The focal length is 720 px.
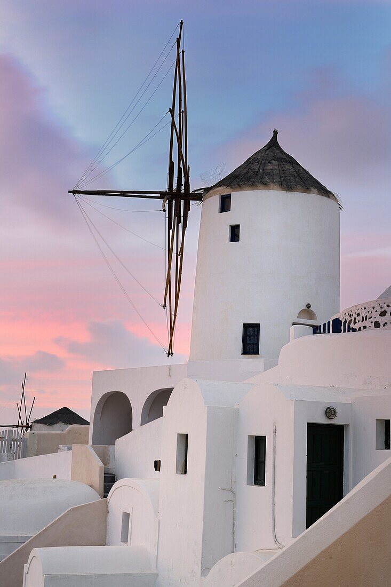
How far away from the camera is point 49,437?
2539cm

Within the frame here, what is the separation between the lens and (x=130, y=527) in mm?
14125

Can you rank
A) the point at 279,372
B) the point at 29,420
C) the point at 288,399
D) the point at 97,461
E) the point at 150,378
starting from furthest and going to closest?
the point at 29,420
the point at 150,378
the point at 97,461
the point at 279,372
the point at 288,399

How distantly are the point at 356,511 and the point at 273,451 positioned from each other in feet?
15.4

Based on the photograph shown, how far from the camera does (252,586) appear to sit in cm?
608

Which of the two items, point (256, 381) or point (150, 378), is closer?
point (256, 381)

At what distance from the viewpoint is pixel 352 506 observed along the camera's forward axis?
5848 mm

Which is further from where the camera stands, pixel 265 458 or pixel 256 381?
pixel 256 381

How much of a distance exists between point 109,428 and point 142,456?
6.91m

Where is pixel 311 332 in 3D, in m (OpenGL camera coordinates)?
(2.30, -0.77, -14.30)

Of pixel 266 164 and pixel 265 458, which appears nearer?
pixel 265 458

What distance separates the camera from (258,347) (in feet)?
66.3

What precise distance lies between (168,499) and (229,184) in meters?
11.6

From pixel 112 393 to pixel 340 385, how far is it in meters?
13.0

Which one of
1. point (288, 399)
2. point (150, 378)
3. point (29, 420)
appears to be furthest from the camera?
point (29, 420)

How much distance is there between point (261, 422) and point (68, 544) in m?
6.52

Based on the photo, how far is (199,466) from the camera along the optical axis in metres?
11.5

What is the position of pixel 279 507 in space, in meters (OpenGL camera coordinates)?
(1.20, -3.06, -10.27)

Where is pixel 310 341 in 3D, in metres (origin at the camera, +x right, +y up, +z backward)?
(2.11, -0.88, -13.14)

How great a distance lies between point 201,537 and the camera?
11.1 metres

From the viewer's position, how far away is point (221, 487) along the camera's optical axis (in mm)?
11367

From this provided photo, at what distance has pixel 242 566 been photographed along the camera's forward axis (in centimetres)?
940

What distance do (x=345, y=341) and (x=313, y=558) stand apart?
6.87 metres
